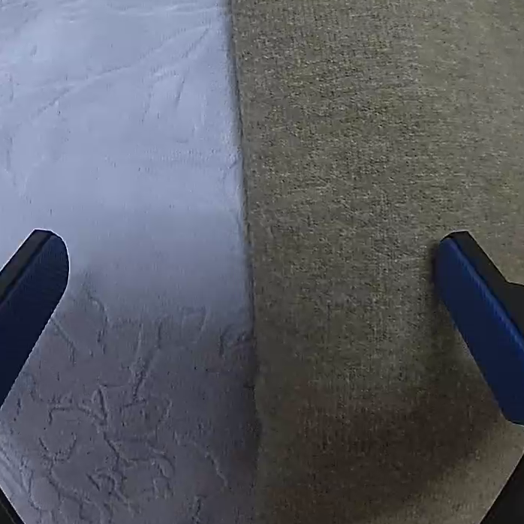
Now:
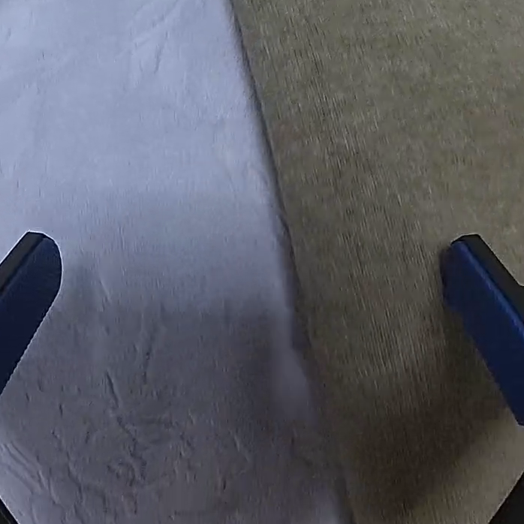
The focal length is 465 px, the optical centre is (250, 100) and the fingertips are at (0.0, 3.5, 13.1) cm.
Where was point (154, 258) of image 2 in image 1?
[154, 284]
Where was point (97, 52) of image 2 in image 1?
[120, 78]
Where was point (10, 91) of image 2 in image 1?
[30, 108]
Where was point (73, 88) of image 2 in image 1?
[92, 112]
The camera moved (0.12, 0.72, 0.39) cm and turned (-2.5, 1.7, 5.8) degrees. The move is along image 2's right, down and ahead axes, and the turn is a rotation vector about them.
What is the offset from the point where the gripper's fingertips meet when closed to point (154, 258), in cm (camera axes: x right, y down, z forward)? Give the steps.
In image 1: (154, 284)
Lens distortion: too large to triangulate
Estimated depth ≈ 13.8 cm
Right of the camera ≈ -3.0 cm
Down from the camera ≈ 5.0 cm
Offset = (right, down, depth) - fingertips = (-3.0, 5.0, 13.8) - (0.0, 3.5, 13.1) = (-3.0, 1.5, 0.7) cm
Between the fingers? maybe
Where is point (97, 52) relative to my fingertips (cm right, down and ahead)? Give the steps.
In image 1: (120, 78)
Lens distortion: too large to triangulate
Estimated depth ≈ 15.8 cm
Right of the camera ≈ -5.4 cm
Down from the camera ≈ -1.7 cm
Offset = (right, down, depth) - fingertips = (-5.4, -1.7, 15.8) - (0.0, 3.5, 13.1) = (-5.4, -5.2, 2.7) cm
Between the fingers? no
